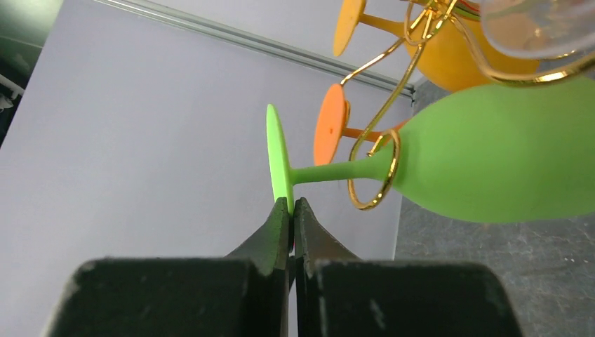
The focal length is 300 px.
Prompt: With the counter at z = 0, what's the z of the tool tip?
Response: 37.4 centimetres

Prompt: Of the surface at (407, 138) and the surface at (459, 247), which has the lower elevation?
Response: the surface at (459, 247)

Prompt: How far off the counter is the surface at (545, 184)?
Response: 26.7 centimetres

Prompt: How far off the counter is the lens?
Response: 40.2 centimetres

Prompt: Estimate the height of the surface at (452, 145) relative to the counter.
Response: 30.8 centimetres

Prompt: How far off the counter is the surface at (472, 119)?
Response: 30.1 centimetres

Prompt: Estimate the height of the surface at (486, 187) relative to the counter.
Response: 28.7 centimetres

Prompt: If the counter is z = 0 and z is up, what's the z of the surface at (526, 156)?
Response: 28.0 centimetres

